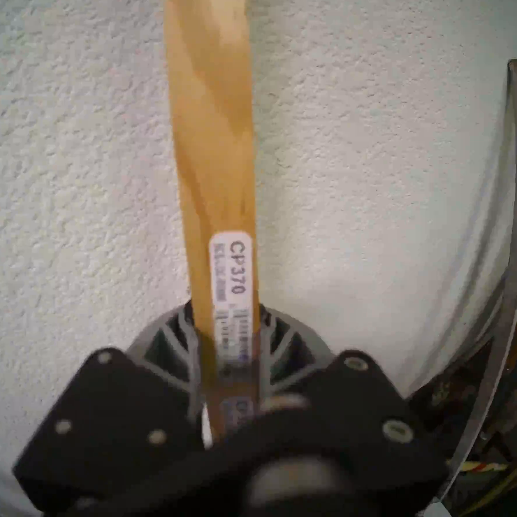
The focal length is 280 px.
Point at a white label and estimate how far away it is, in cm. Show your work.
Pixel: (231, 264)
Endpoints: (213, 307), (252, 304)
Size in the image = sqrt((252 - 213)^2 + (307 - 304)^2) = 39 px
True size ≈ 1.1 cm
Depth = focal length * true size / size in the image = 280 * 1.1 / 39 = 7.9 cm
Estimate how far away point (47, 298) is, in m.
0.133
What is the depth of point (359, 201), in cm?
18.9
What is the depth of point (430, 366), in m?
0.457
